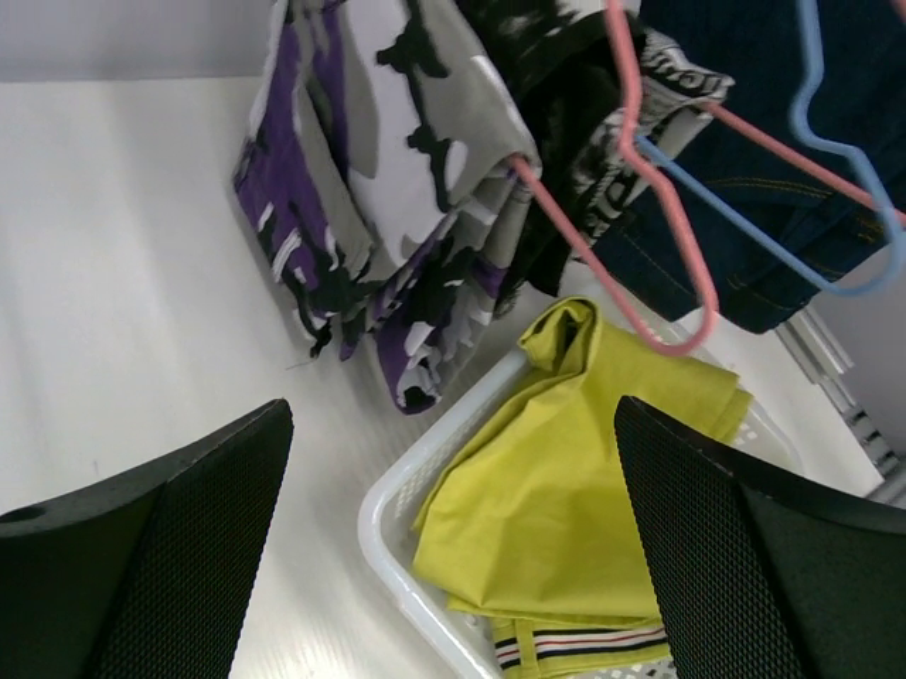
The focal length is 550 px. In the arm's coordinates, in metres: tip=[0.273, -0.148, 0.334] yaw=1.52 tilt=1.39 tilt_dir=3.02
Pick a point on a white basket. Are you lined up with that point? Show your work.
White basket: pixel (460, 637)
Spot straight below the gripper: (314, 560)
Error right in the picture ≈ 0.078 m
Error up in the picture ≈ -0.053 m
Picture right, in the arm's axes = (cos(yaw), sin(yaw)) = (cos(1.52), sin(1.52)) = (0.051, 0.999)
Picture up, in the arm's axes = (-sin(yaw), cos(yaw)) = (-0.999, 0.051)
Move = error right × picture right + error up × picture up = 0.078 × (0.051, 0.999) + (-0.053) × (-0.999, 0.051) = (0.057, 0.075) m
Target = tip + move = (0.273, -0.148) + (0.057, 0.075) = (0.330, -0.073) m
Length of the move = √(0.057² + 0.075²) = 0.094 m
Lined up (within 0.02 m)? 0.094 ≥ 0.02, so no
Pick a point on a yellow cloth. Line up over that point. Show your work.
Yellow cloth: pixel (527, 524)
Spot straight below the gripper: (314, 560)
Error right in the picture ≈ 0.166 m
Error up in the picture ≈ 0.030 m
Picture right, in the arm's axes = (cos(yaw), sin(yaw)) = (cos(1.52), sin(1.52)) = (0.051, 0.999)
Picture up, in the arm's axes = (-sin(yaw), cos(yaw)) = (-0.999, 0.051)
Move = error right × picture right + error up × picture up = 0.166 × (0.051, 0.999) + 0.030 × (-0.999, 0.051) = (-0.022, 0.167) m
Target = tip + move = (0.273, -0.148) + (-0.022, 0.167) = (0.251, 0.019) m
Length of the move = √((-0.022)² + 0.167²) = 0.168 m
Lined up to begin with (within 0.02 m)? 0.168 ≥ 0.02, so no
